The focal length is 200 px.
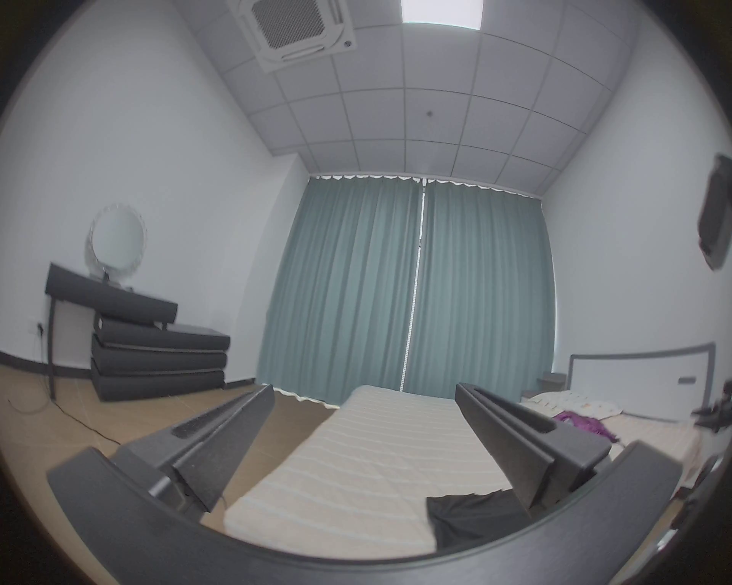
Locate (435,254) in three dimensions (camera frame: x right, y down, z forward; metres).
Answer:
(0.765, -0.427, 2.066)

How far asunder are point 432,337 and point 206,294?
2.346 metres

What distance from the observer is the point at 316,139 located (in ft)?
6.451

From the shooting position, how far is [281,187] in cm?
209.1

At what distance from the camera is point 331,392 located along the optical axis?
1908 mm

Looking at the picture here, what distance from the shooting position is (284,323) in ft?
7.063

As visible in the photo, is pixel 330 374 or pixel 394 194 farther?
pixel 394 194

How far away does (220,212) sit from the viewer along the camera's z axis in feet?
5.629

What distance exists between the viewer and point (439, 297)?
1958mm

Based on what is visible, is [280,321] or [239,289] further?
[280,321]

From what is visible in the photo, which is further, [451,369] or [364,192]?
[364,192]

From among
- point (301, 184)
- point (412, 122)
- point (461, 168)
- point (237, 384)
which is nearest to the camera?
point (412, 122)

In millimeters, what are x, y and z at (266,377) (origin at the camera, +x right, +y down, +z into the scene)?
(-1147, 982, 2058)

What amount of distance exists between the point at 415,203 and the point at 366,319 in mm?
1512

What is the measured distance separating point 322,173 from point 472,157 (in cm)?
201.6

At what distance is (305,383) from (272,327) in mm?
742

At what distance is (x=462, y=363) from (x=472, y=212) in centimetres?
174.9

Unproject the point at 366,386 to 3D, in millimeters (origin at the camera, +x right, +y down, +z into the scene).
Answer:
(8, 785, 1571)

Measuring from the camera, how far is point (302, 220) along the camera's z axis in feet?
8.069

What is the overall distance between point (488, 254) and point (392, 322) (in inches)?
52.33

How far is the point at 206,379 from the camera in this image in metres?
1.409

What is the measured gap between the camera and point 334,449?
568mm

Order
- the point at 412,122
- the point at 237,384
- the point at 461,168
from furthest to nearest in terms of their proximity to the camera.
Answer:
the point at 461,168
the point at 237,384
the point at 412,122
